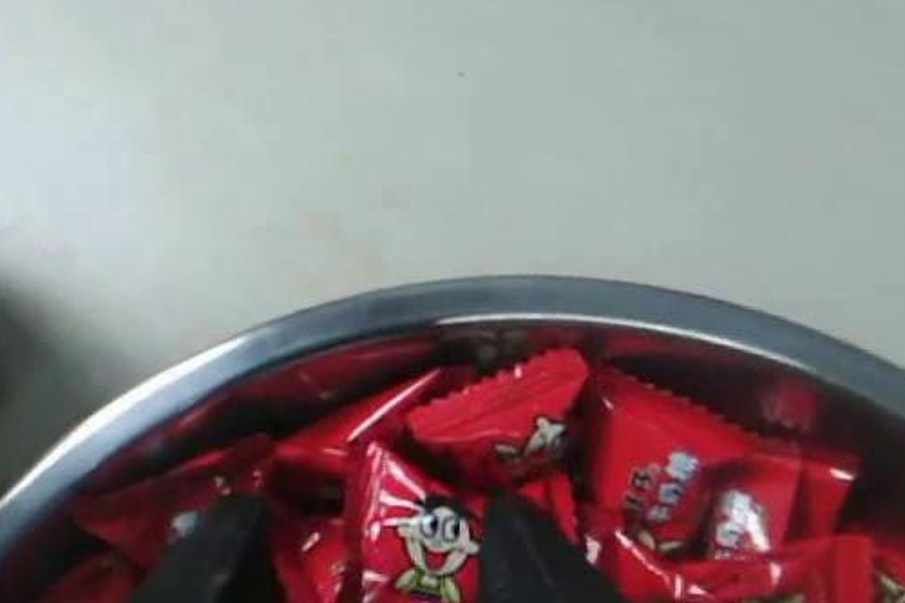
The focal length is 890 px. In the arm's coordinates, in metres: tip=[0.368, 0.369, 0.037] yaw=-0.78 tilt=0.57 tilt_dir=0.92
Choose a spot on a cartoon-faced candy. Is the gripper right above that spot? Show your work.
Cartoon-faced candy: pixel (431, 538)
Going straight down, the gripper lands at: (383, 548)
Error right in the image ≈ 0.007 m
Error up in the image ≈ 0.001 m
Image right, in the arm's axes = (cos(yaw), sin(yaw)) = (cos(-0.78), sin(-0.78)) = (0.711, -0.703)
Image up, in the arm's axes = (-sin(yaw), cos(yaw)) = (0.703, 0.711)
Move = error right × image right + error up × image up = 0.007 × (0.711, -0.703) + 0.001 × (0.703, 0.711) = (0.006, -0.004) m
New position = tip + move = (0.368, 0.369) + (0.006, -0.004) = (0.374, 0.365) m
Distance to move = √(0.006² + (-0.004)²) = 0.007 m
Lined up (within 0.02 m)? 0.007 < 0.02, so yes
